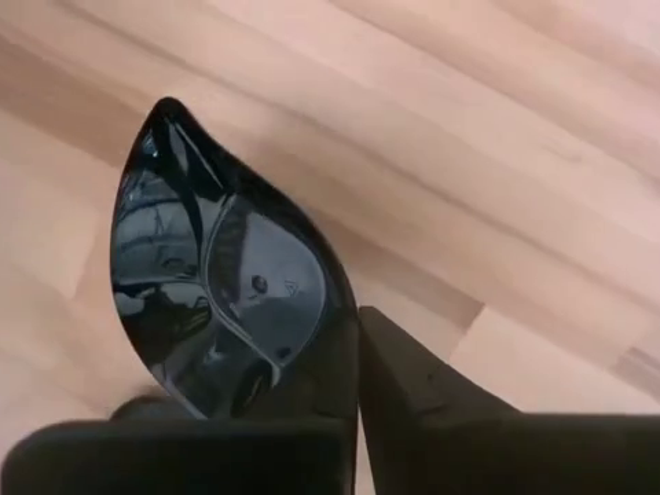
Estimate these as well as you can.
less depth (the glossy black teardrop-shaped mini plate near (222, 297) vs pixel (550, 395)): the glossy black teardrop-shaped mini plate near (222, 297)
